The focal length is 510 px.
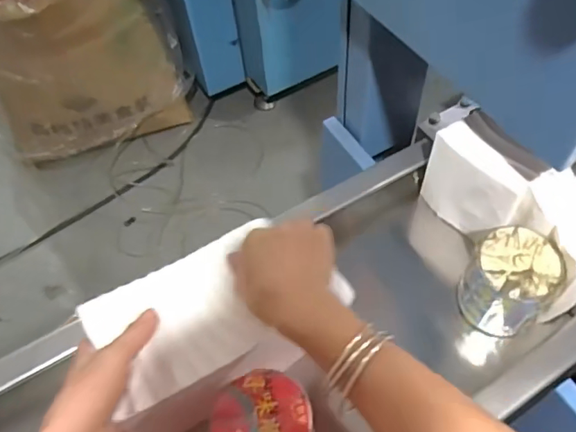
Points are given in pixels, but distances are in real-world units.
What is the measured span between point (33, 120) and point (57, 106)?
0.284ft

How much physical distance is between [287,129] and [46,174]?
2.855ft

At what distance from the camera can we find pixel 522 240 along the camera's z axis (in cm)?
50.5

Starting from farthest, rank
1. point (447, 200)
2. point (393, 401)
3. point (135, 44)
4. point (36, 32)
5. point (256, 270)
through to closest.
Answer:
point (135, 44), point (36, 32), point (447, 200), point (256, 270), point (393, 401)

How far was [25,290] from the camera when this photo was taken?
5.335 ft

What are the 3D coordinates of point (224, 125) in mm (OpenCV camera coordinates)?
(-228, -325, 1864)

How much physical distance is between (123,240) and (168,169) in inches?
11.07

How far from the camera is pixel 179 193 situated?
177.3 centimetres

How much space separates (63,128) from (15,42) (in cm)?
35.1

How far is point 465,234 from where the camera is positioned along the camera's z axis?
2.019ft

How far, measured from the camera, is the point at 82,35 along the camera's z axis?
147.6 centimetres

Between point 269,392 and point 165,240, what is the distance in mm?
1355

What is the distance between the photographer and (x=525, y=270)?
1.598ft

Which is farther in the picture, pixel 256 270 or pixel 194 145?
pixel 194 145

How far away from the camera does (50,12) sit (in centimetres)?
138.2

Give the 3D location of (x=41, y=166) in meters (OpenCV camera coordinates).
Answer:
(-0.872, -0.176, 1.886)

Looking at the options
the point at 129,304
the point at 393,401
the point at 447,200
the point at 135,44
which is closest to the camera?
the point at 393,401

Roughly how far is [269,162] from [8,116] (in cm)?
83.1

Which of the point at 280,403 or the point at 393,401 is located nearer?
the point at 393,401

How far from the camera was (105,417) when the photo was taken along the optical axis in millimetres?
384

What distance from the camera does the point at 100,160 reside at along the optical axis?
1.899 m

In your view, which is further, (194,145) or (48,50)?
(194,145)

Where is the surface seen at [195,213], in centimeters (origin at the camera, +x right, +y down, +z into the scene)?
(-31.1, -0.7, 175.5)
